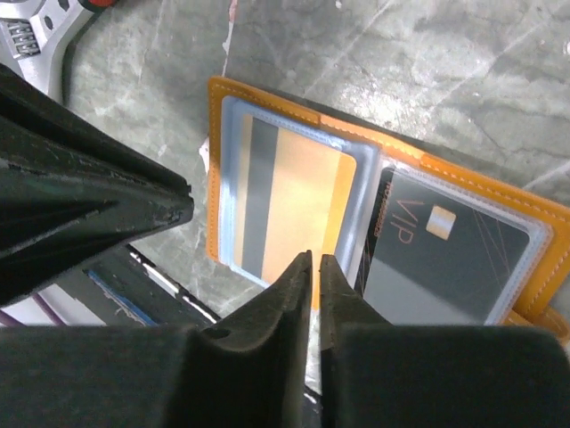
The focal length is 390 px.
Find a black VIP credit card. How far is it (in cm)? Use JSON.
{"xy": [442, 251], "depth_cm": 14.3}
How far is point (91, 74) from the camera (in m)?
0.22
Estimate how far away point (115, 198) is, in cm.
14.0
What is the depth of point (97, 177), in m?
0.13
